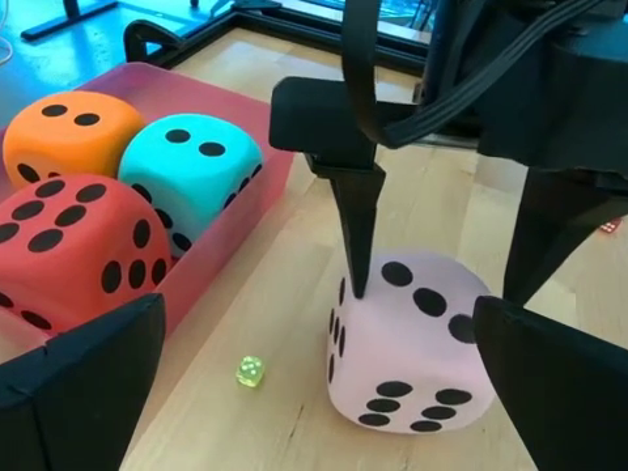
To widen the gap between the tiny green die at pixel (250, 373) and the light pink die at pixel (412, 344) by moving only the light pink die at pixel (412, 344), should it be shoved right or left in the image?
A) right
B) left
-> A)
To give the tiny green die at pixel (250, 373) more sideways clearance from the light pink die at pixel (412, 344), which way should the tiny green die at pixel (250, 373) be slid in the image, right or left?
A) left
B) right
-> A)
